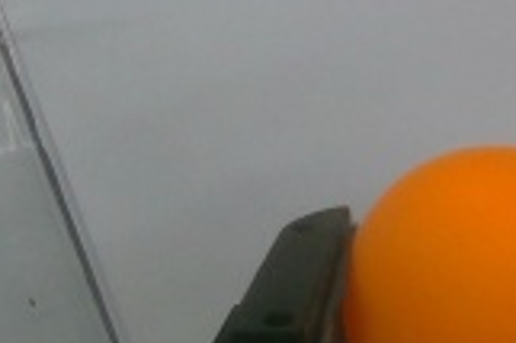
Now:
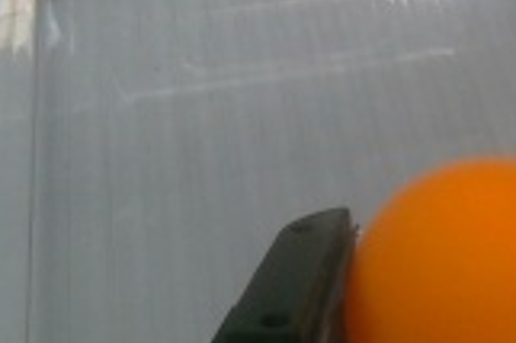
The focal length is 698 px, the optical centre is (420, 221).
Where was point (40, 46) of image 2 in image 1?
out of view
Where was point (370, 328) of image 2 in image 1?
on the gripper
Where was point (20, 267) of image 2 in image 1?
out of view
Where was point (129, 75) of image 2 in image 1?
out of view
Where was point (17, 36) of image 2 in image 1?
out of view
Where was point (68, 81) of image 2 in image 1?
out of view
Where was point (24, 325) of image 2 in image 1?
out of view
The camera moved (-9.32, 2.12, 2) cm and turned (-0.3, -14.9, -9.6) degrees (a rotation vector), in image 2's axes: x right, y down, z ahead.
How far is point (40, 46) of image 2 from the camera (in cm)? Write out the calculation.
Match in image 1: out of view, so can't triangulate
Depth ≈ 21.1 cm
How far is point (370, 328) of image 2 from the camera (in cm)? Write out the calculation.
Match in image 1: it moves with the camera, so can't triangulate
Depth ≈ 8.8 cm
